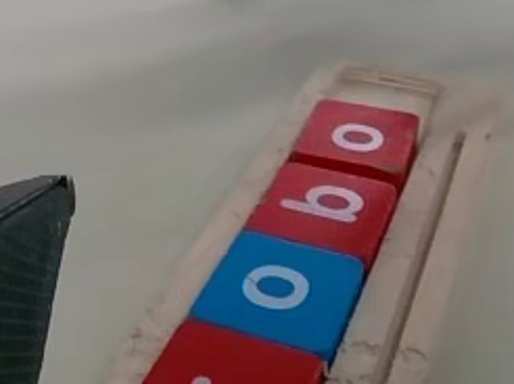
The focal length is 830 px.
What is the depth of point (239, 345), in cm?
15.9
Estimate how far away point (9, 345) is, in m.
0.079
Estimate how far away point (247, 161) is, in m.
0.236
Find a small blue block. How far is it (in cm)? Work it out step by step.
Location: (278, 291)
Edge pixels: (215, 269), (351, 311)
Span in pixels = sqrt((351 - 215)^2 + (311 - 269)^2) = 142 px
True span: about 3.1 cm
Distance from the camera = focal length * true span / span in pixels = 830 * 3.1 / 142 = 18.1 cm
